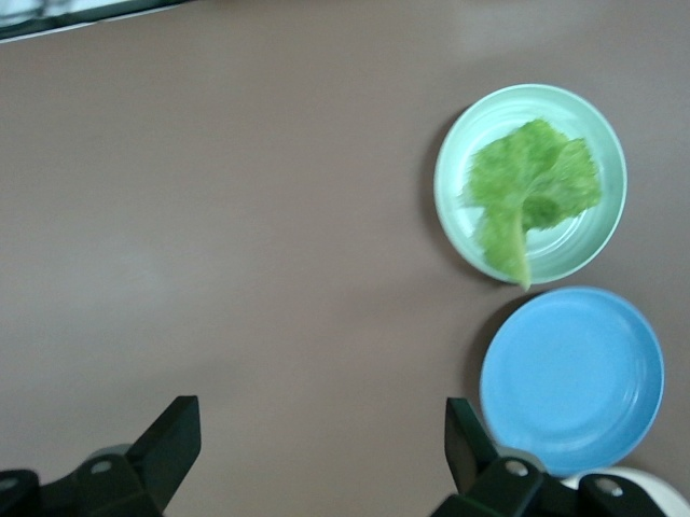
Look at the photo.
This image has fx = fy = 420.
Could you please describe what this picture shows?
A robot gripper's two black fingers are above a plain greyish-brown surface, with a pale green plate holding a lettuce leaf and a blue plate on the right.

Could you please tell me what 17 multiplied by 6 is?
102

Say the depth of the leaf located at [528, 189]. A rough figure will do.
About 17 inches

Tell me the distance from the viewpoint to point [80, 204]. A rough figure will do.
About 16 inches

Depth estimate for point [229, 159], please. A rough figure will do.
About 17 inches

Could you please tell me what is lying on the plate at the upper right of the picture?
A green lettuce leaf

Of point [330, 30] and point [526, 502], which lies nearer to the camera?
Point [526, 502]

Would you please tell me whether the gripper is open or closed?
The gripper is open.

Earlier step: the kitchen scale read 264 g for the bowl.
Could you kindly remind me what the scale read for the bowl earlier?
264 g

